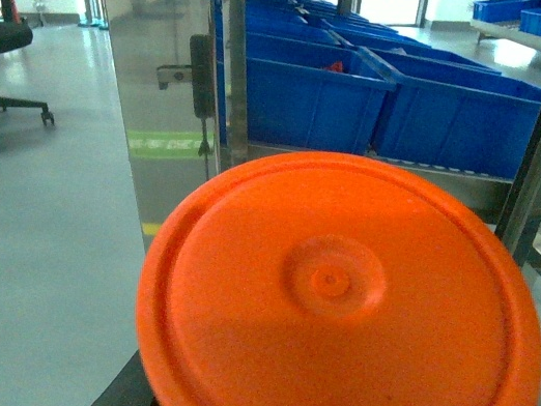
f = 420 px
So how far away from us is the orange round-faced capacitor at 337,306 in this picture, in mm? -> 69 mm
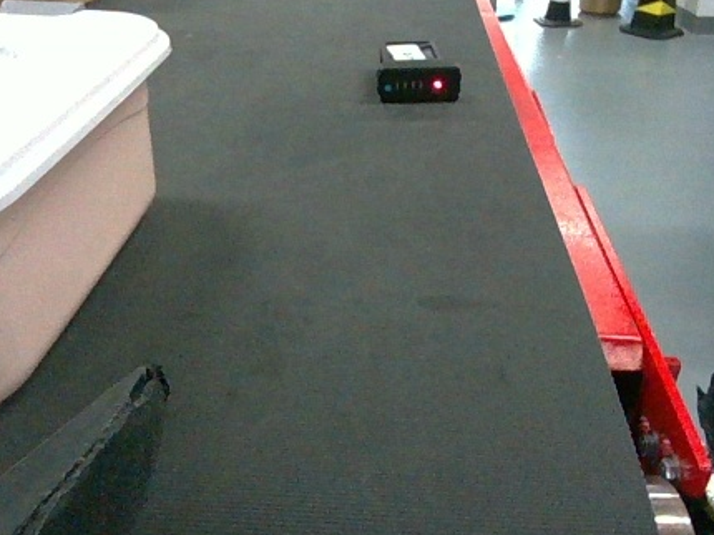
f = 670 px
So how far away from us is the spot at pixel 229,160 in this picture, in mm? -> 677 mm
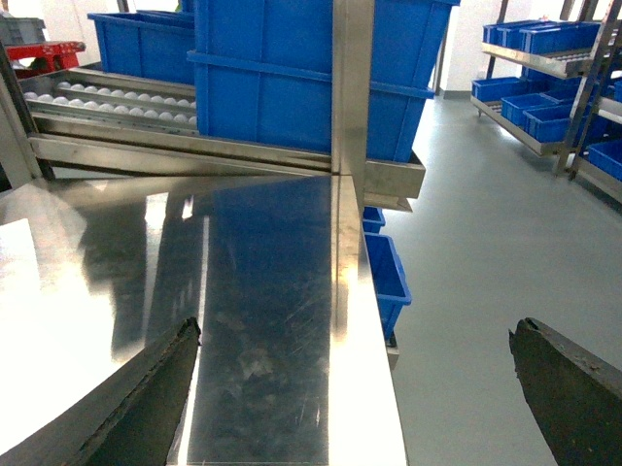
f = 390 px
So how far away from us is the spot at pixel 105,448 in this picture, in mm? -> 67 mm
